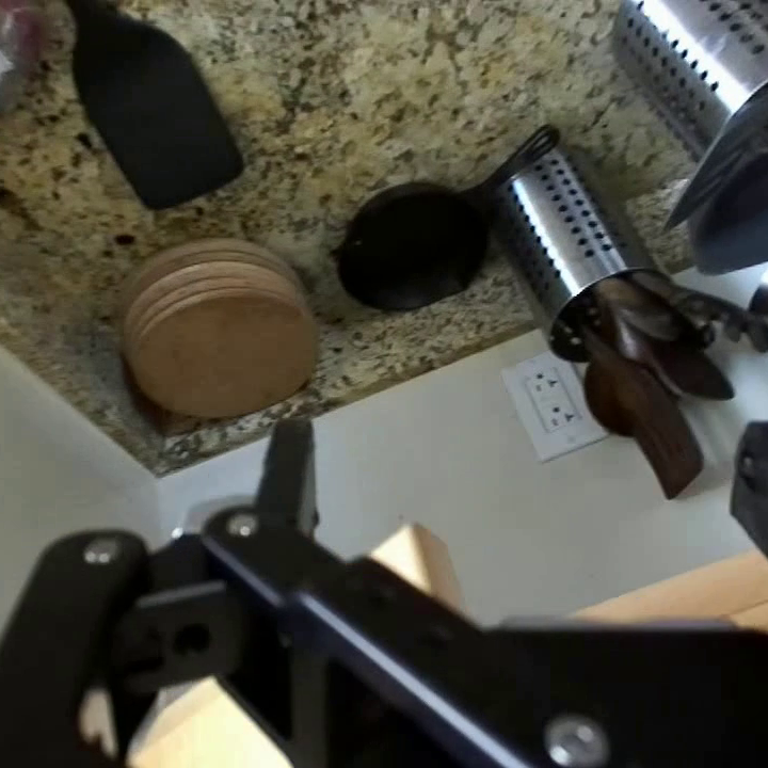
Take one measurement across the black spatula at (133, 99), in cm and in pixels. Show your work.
Physical span ≈ 9.4 cm
Edges: (90, 122), (194, 67)
Span in pixels = sqrt((194 - 90)^2 + (122 - 67)^2) = 118 px
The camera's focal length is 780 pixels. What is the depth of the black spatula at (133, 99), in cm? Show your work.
Distance from the camera = focal length * physical span / span in pixels = 780 * 9.4 / 118 = 62.1 cm
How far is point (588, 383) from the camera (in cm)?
71.7
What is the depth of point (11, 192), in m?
0.653
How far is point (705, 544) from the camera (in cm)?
65.1
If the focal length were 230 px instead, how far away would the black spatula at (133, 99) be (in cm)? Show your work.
Distance from the camera = focal length * physical span / span in pixels = 230 * 9.4 / 118 = 18.3 cm
